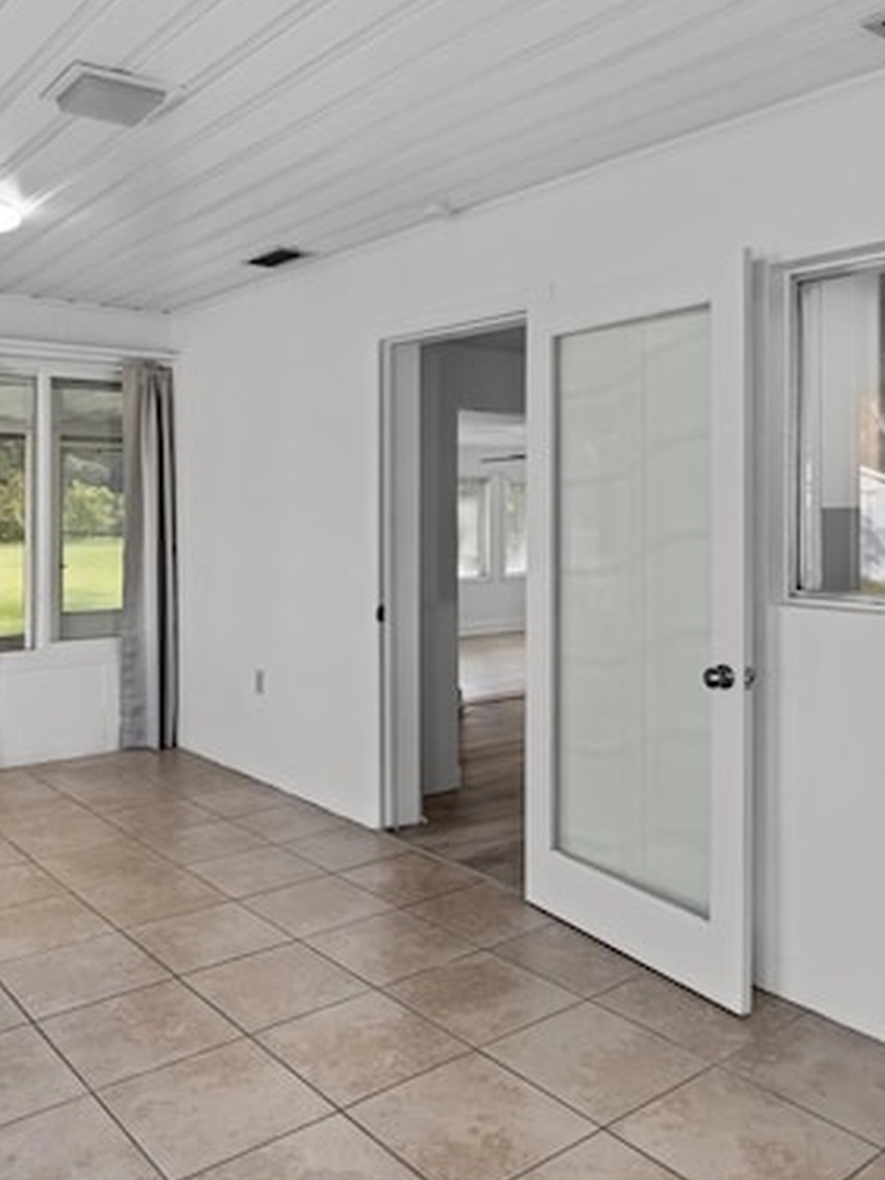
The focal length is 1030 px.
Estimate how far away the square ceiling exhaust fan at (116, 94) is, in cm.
288.3
